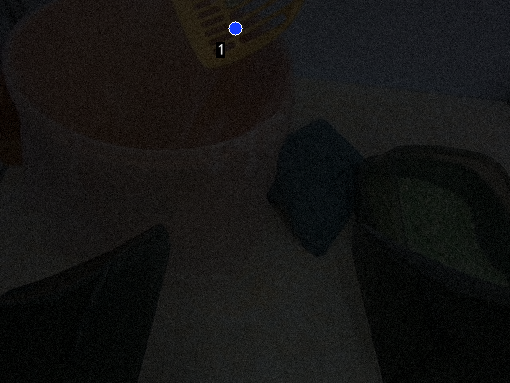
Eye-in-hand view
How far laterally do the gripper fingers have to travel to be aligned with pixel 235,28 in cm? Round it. It comes to 2 cm left.
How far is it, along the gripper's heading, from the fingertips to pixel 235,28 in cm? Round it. 20 cm ahead.
